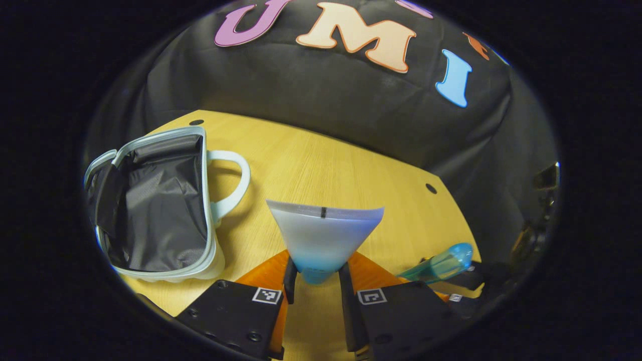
[request] Say how far the spot at (366, 217) is from the wooden table located at (350, 171). Use metres. Round it. Answer in a sentence.
[reply] The spot at (366, 217) and the wooden table located at (350, 171) are 0.32 m apart.
[request] Give the depth of the spot at (376, 246) relative to the camera. Use metres. Round it. Answer in a sentence.
[reply] The spot at (376, 246) has a depth from the camera of 0.23 m.
[request] How much more distant than the spot at (220, 219) is the wooden table located at (350, 171) in metres? Round it. Answer in a sentence.
[reply] The additional distance from the camera to the wooden table located at (350, 171), beyond the spot at (220, 219), is 0.22 m.
[request] need distance the spot at (325, 225) to the spot at (249, 81)
Use metres. Round it. Answer in a sentence.
[reply] The direct distance between the spot at (325, 225) and the spot at (249, 81) works out to 0.55 m.
[request] Which sits in front relative to the camera, the spot at (339, 114) or the spot at (184, 151)? Answer in a sentence.
[reply] In the depth comparison of the spot at (339, 114) and the spot at (184, 151), the closer one is the spot at (184, 151).
[request] Say which is nearer to the lens: the spot at (249, 81) or the spot at (325, 225). Answer in a sentence.
[reply] The nearer to the camera, of the spot at (249, 81) and the spot at (325, 225), is the spot at (325, 225).
